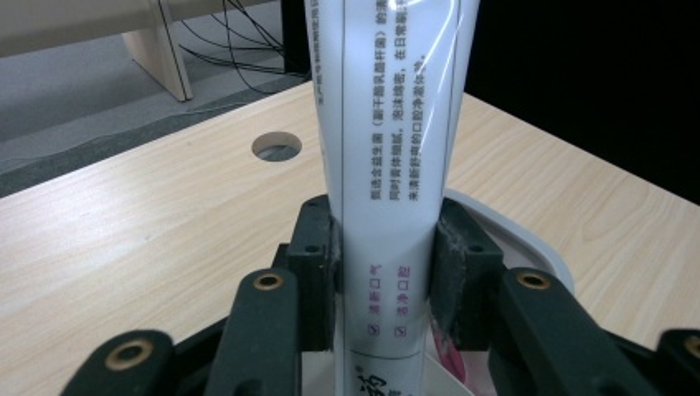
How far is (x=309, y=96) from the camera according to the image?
43.1 cm

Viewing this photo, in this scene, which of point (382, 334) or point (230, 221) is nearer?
point (382, 334)

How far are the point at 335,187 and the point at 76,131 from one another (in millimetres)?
1626

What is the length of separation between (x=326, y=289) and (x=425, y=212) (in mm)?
29

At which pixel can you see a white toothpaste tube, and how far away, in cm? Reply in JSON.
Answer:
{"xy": [383, 165], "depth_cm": 8.0}

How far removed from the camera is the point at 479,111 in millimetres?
428

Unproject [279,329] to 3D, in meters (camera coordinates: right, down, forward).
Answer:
(-0.011, 0.021, 0.057)

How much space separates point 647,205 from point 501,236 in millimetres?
279

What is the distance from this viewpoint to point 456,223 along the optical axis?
0.279ft

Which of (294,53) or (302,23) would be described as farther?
(294,53)

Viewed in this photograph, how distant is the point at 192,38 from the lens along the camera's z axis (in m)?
1.895

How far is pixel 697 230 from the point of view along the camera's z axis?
1.026ft

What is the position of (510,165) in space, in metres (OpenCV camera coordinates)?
(0.161, -0.033, 0.359)

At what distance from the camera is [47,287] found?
0.235m

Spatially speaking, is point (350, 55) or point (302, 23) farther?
point (302, 23)

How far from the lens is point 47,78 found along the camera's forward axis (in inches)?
61.76

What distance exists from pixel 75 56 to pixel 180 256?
2.030m

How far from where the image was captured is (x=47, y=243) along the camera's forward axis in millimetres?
259
